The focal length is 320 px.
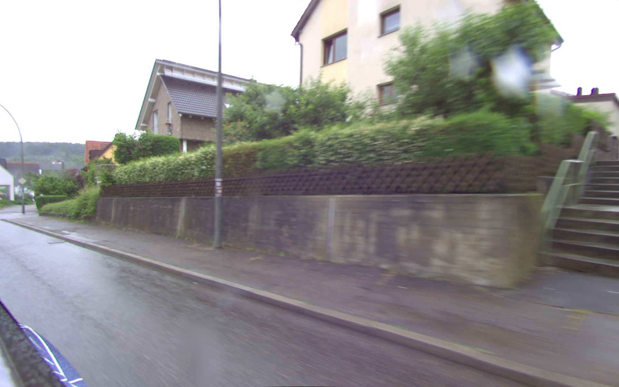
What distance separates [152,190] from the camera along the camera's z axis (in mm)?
11933

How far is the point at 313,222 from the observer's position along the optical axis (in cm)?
667

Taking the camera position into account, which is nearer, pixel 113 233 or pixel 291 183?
pixel 291 183

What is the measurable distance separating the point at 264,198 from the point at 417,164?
152 inches

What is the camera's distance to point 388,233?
5.58 meters

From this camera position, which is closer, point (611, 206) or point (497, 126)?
point (497, 126)

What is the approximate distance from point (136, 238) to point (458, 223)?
10.6 meters

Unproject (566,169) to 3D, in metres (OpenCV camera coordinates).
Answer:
(4.77, -0.41, 5.86)

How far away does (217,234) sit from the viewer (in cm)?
881

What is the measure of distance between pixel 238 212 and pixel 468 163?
550 cm

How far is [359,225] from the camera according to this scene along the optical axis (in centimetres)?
593

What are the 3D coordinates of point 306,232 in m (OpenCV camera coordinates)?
(0.05, 0.82, 6.76)

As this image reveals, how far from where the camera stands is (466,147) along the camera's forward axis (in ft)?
16.4

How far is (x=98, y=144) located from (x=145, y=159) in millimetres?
41500

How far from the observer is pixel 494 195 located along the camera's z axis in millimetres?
4706

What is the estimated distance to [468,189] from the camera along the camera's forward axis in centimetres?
485

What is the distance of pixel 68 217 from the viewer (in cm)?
1865

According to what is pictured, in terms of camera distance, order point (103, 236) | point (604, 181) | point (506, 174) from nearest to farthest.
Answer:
point (506, 174) → point (604, 181) → point (103, 236)

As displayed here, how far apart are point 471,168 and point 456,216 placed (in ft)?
2.42

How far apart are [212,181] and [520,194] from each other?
7.44 meters

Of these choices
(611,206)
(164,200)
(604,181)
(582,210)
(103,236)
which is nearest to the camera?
(582,210)

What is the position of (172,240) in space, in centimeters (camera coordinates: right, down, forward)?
(-427, 149, 1038)
